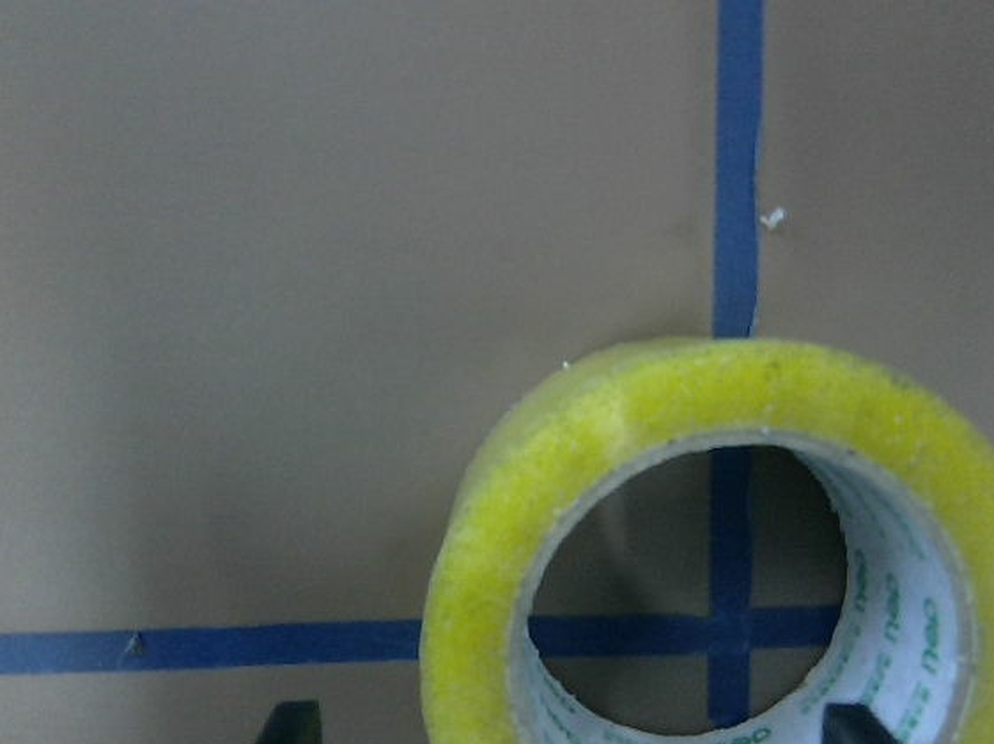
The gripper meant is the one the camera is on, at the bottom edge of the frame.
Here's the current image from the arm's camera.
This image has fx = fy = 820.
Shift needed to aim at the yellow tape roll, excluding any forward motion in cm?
right 6.8 cm, up 2.2 cm
